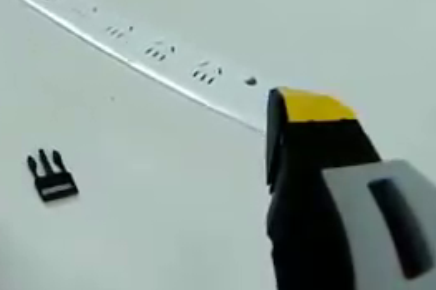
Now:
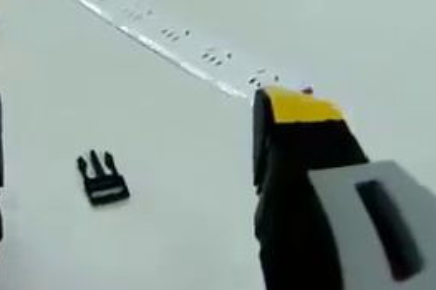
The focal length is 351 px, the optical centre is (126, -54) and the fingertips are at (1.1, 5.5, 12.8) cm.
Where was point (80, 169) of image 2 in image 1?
[30, 168]
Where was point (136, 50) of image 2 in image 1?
[84, 49]
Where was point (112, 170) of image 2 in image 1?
[60, 167]
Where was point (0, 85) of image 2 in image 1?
out of view
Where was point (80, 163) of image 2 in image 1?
[30, 162]
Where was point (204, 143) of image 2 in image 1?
[152, 138]
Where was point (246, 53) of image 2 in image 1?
[192, 46]
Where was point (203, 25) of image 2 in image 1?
[152, 20]
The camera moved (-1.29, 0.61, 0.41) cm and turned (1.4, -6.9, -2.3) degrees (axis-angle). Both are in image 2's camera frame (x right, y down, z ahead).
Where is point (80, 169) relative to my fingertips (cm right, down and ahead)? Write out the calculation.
Match in image 1: (30, 168)
Lens distortion: too large to triangulate
Depth ≈ 16.1 cm
Right of the camera ≈ -2.5 cm
Down from the camera ≈ 12.2 cm
Offset = (right, down, depth) − fingertips = (-2.5, 12.2, 16.1) − (1.1, 5.5, 12.8) = (-3.6, 6.7, 3.3) cm
Between the fingers? no
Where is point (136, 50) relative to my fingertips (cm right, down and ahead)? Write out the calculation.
Match in image 1: (84, 49)
Lens distortion: too large to triangulate
Depth ≈ 26.6 cm
Right of the camera ≈ 0.8 cm
Down from the camera ≈ 8.2 cm
Offset = (right, down, depth) − fingertips = (0.8, 8.2, 26.6) − (1.1, 5.5, 12.8) = (-0.3, 2.7, 13.8) cm
Between the fingers? no
